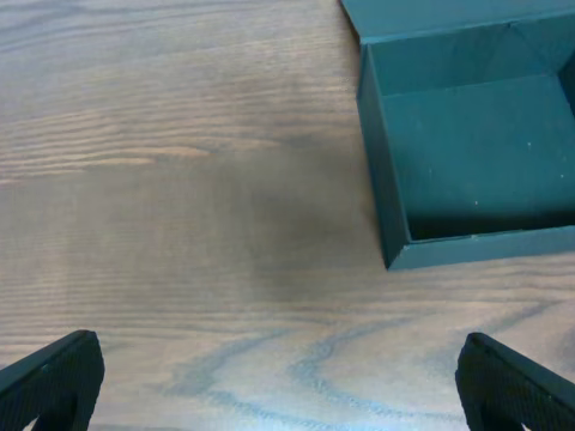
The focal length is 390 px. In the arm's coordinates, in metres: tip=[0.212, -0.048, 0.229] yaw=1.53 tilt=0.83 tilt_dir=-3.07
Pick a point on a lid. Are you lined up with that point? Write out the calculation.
Lid: pixel (386, 18)
Going straight down, the gripper lands at: (306, 362)
Gap right in the image: about 0.092 m
Gap up in the image: about 0.349 m
Image right, in the arm's axes = (cos(yaw), sin(yaw)) = (cos(1.53), sin(1.53)) = (0.041, 0.999)
Image up, in the arm's axes = (-sin(yaw), cos(yaw)) = (-0.999, 0.041)
Move = gap right * image right + gap up * image up = 0.092 * (0.041, 0.999) + 0.349 * (-0.999, 0.041) = (-0.345, 0.106) m
Target = tip + move = (0.212, -0.048) + (-0.345, 0.106) = (-0.133, 0.058) m
Length of the move = sqrt((-0.345)^2 + 0.106^2) = 0.361 m
Lined up (within 0.02 m)? 0.361 >= 0.02, so no
